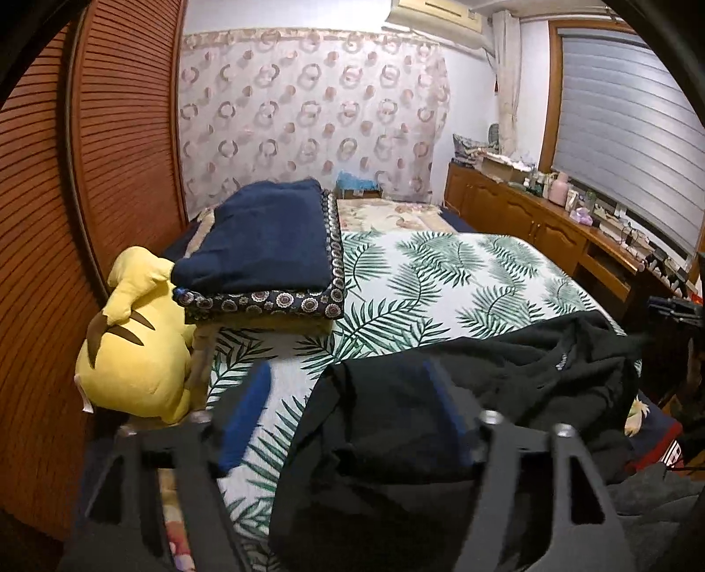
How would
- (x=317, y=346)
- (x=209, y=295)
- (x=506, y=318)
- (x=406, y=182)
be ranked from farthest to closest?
(x=406, y=182) > (x=506, y=318) > (x=317, y=346) > (x=209, y=295)

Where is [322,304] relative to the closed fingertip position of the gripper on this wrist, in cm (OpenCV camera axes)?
(-2.0, -2.8, 11.1)

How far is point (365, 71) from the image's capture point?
149.8cm

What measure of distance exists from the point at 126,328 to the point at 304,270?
35.6cm

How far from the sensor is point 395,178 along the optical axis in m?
2.022

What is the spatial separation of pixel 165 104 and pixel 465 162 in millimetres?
2083

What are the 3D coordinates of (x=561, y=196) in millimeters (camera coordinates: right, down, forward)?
(1411, -662, 1288)

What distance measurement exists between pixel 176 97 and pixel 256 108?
0.914 metres

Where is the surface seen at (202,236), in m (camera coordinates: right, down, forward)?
(-0.555, -0.236, 0.941)

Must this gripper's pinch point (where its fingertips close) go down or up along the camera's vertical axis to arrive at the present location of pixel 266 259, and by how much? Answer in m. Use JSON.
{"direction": "up", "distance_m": 0.069}

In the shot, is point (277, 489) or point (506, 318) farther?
point (506, 318)

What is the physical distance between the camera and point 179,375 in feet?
1.312

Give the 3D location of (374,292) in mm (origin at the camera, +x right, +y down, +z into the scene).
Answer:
(35, -5, 335)

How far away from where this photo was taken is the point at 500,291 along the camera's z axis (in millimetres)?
359

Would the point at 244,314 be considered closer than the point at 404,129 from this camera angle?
Yes

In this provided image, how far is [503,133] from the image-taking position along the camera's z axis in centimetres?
163.5

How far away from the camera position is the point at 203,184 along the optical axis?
1.755m

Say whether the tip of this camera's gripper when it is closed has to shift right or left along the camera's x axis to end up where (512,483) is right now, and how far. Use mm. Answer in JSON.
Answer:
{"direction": "right", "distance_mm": 40}

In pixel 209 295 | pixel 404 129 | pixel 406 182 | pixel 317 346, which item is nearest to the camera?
pixel 209 295

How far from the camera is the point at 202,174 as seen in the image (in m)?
1.713

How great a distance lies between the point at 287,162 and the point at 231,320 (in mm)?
1903

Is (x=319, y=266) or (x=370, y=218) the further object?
(x=370, y=218)

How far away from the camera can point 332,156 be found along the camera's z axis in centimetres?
186.3

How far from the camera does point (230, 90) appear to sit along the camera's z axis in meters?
1.389

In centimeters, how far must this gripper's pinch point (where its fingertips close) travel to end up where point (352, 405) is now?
6.9

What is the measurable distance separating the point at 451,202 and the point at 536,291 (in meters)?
2.017

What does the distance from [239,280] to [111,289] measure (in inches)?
17.14
